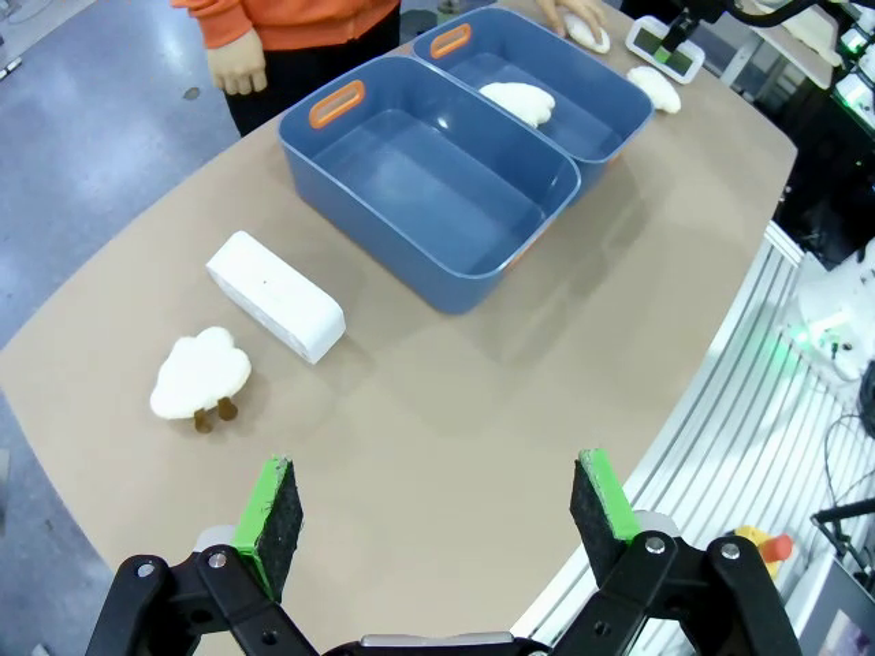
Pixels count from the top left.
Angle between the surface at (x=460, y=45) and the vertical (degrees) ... 6
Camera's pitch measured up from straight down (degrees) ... 23
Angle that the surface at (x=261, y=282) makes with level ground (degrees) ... 2
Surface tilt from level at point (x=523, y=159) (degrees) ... 85
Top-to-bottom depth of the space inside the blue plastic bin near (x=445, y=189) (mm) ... 86
